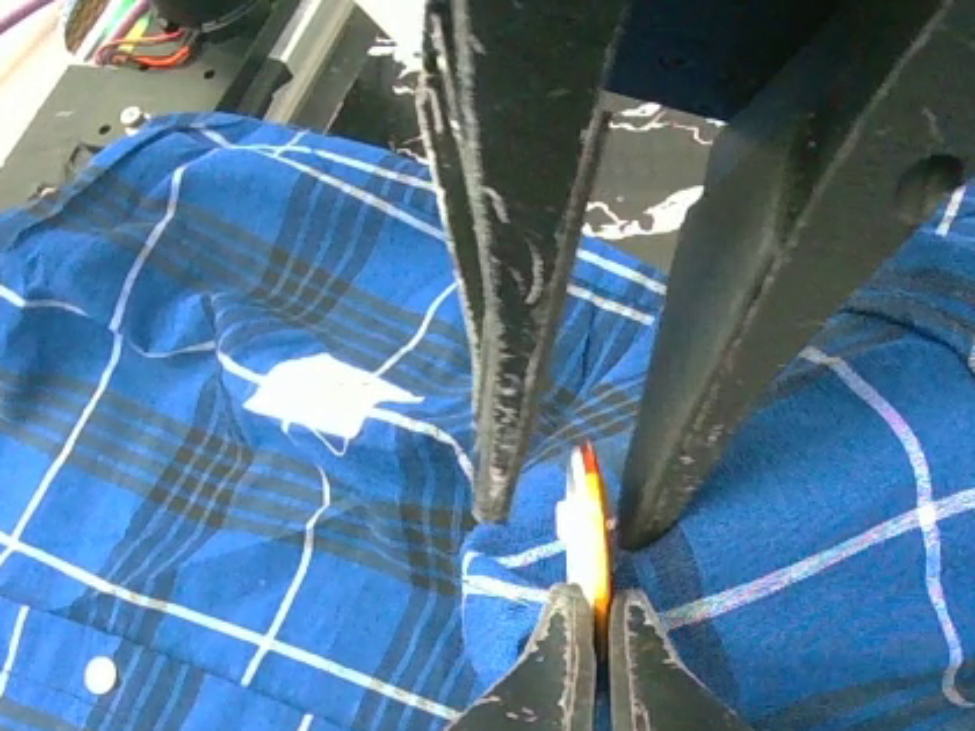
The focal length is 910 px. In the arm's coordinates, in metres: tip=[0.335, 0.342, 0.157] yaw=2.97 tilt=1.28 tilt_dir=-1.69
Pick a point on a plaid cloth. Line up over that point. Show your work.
Plaid cloth: at (168, 442)
Spot straight below the gripper: (601, 610)
Error right in the image ~ -0.201 m
Error up in the image ~ 0.121 m
Image right, in the arm's axes = (cos(yaw), sin(yaw)) = (cos(2.97), sin(2.97)) = (-0.985, 0.171)
Image up, in the arm's axes = (-sin(yaw), cos(yaw)) = (-0.171, -0.985)
Move = error right * image right + error up * image up = -0.201 * (-0.985, 0.171) + 0.121 * (-0.171, -0.985) = (0.177, -0.154) m
Target = tip + move = (0.335, 0.342) + (0.177, -0.154) = (0.512, 0.188) m
Distance to move = sqrt(0.177**2 + (-0.154)**2) = 0.235 m
Lined up already (within 0.02 m)? 0.235 >= 0.02, so no
